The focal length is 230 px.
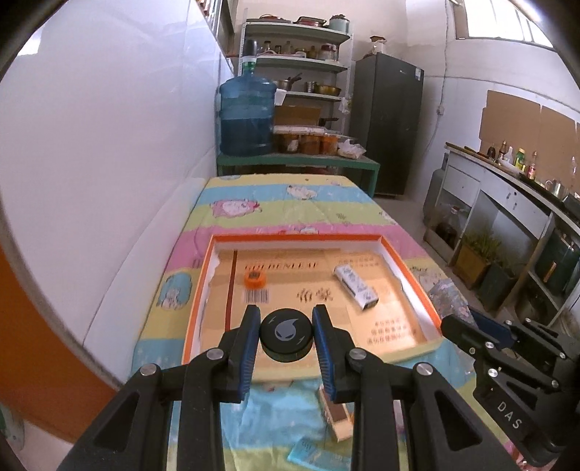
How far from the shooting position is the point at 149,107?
9.97 inches

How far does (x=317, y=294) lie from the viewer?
29.0 cm

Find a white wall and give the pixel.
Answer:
(107,143)

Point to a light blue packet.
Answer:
(312,452)

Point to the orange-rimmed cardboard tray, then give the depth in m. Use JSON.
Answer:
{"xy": [404, 272], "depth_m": 0.314}

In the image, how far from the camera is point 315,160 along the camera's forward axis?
1023 millimetres

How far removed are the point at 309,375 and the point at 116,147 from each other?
0.328 meters

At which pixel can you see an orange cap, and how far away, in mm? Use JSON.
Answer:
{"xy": [256, 279], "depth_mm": 290}

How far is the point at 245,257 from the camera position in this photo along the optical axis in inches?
14.02

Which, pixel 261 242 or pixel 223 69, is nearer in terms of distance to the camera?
pixel 261 242

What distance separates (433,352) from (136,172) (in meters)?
0.457

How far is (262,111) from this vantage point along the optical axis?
92.4 cm

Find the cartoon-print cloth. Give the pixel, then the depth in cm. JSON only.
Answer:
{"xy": [282, 203], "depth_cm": 55.2}

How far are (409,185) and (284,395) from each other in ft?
8.338

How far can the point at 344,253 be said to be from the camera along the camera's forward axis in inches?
15.07

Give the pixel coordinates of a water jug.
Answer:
(247, 115)

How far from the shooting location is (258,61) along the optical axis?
1.631m

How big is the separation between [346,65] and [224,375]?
2371 millimetres

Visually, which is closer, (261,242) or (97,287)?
(97,287)

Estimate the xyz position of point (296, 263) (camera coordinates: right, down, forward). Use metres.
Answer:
(0.010, 0.044, 0.353)

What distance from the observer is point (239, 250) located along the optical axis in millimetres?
368

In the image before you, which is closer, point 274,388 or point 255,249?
point 274,388

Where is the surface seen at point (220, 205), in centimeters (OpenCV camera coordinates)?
(-16.8, -7.5, 52.7)
